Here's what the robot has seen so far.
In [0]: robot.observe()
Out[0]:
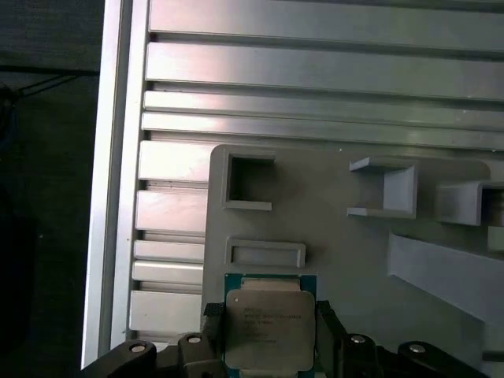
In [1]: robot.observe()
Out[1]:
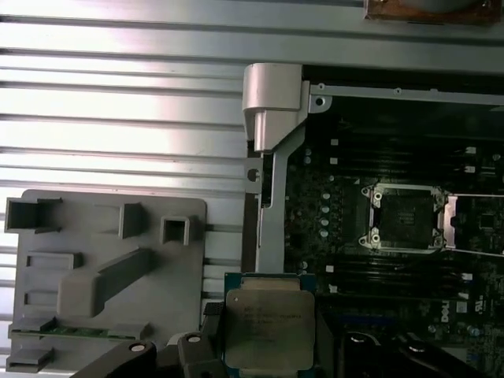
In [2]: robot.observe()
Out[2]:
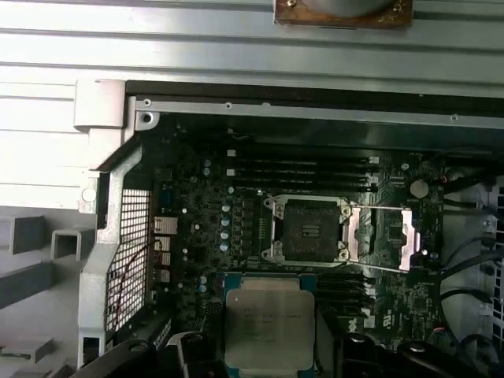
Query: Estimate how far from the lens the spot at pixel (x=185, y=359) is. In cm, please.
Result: roughly 9.6cm
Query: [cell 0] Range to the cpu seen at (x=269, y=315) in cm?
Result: roughly 14.8cm
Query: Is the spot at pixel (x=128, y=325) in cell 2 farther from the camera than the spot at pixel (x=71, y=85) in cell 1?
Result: no
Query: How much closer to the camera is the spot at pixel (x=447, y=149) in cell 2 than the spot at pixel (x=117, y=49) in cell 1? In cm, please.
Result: 5.5cm
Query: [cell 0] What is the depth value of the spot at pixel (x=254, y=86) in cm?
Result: roughly 25.0cm
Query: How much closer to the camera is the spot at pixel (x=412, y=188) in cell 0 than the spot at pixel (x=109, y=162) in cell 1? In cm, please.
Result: 17.2cm
